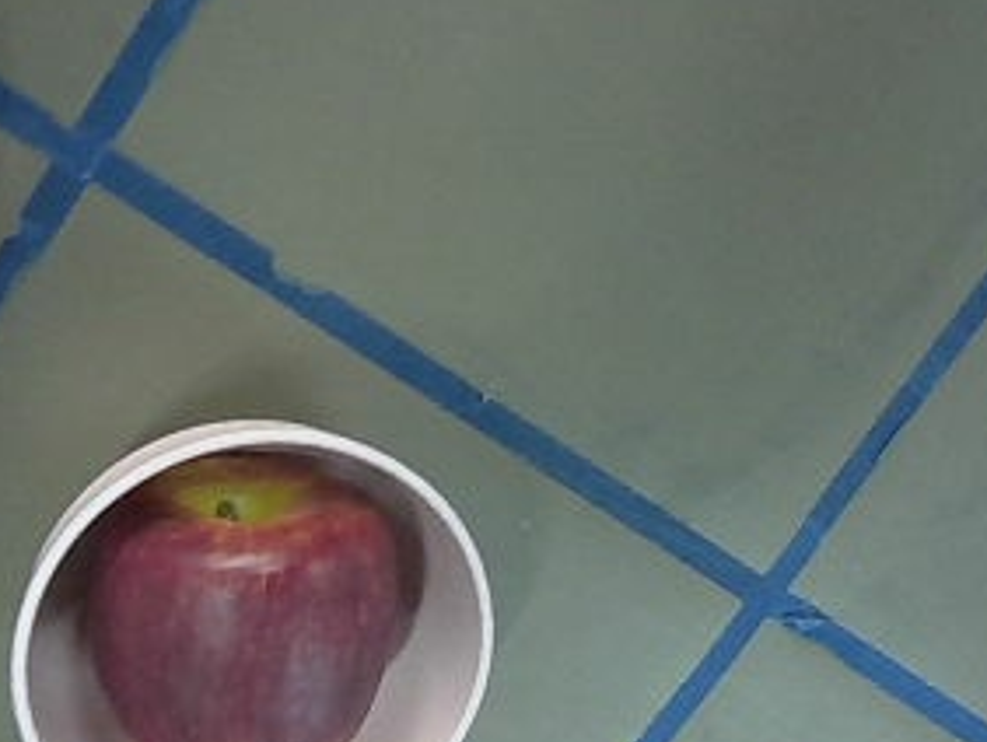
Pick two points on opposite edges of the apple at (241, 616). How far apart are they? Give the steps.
Actual span ≈ 7.8 cm
Opposite edges: (85, 616), (407, 616)
Span in the image = 407 - 85 = 322 px
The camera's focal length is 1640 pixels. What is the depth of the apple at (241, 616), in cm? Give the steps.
Depth = focal length · actual span / span in the image = 1640 · 7.8 / 322 = 39.7 cm
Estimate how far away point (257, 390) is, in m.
0.43
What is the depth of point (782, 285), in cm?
45.9
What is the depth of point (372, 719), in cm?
44.1
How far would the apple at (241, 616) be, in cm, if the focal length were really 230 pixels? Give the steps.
Depth = focal length · actual span / span in the image = 230 · 7.8 / 322 = 5.6 cm
